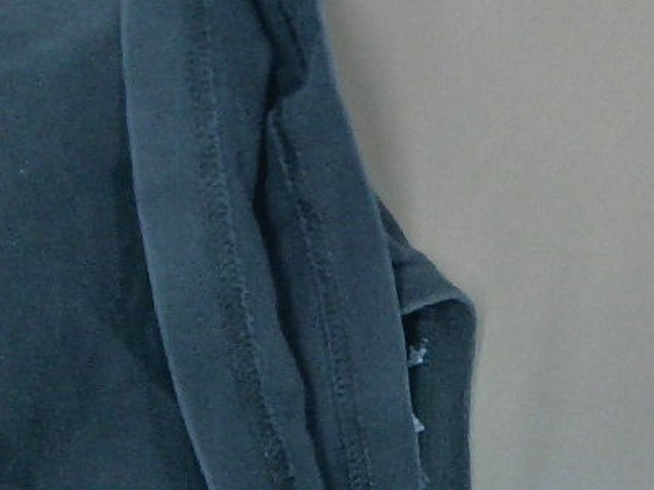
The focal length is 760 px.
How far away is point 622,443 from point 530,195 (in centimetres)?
9.3

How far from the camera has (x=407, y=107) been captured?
0.921 feet

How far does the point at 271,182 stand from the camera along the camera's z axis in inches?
9.50

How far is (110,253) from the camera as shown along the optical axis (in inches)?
9.25

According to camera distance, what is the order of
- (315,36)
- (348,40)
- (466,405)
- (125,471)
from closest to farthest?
(125,471) < (466,405) < (315,36) < (348,40)

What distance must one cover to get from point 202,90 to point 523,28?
143mm

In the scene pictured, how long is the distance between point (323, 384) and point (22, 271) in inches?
3.77

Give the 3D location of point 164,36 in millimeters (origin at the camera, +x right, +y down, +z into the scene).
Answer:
(-51, -65, 247)

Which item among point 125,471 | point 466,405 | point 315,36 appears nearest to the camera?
point 125,471

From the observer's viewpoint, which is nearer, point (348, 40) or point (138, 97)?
point (138, 97)

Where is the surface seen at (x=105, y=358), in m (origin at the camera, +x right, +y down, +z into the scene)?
(-0.065, 0.033, 0.223)

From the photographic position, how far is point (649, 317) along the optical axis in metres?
0.262

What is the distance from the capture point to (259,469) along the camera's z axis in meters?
0.191

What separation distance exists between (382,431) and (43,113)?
146 millimetres

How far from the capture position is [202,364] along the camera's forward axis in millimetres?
202

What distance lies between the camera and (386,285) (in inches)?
9.20

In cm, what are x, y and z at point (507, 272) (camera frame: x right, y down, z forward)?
(6.2, 1.0, 25.9)

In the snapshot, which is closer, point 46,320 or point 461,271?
point 46,320

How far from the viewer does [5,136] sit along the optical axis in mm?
244

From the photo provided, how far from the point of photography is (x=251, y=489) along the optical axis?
190 millimetres

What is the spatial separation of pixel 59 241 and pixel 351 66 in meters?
0.121

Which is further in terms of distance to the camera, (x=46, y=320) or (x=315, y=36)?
(x=315, y=36)

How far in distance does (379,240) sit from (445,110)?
7.2 centimetres
